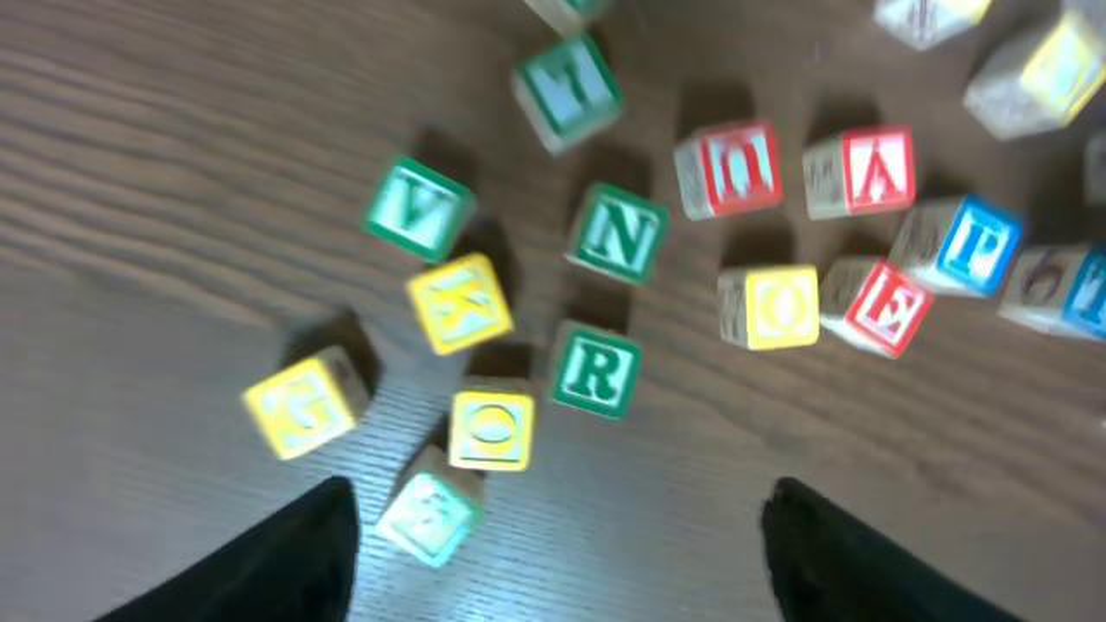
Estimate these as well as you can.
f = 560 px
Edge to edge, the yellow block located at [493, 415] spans 0.030 meters.
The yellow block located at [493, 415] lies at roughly 0.213 meters from the camera.
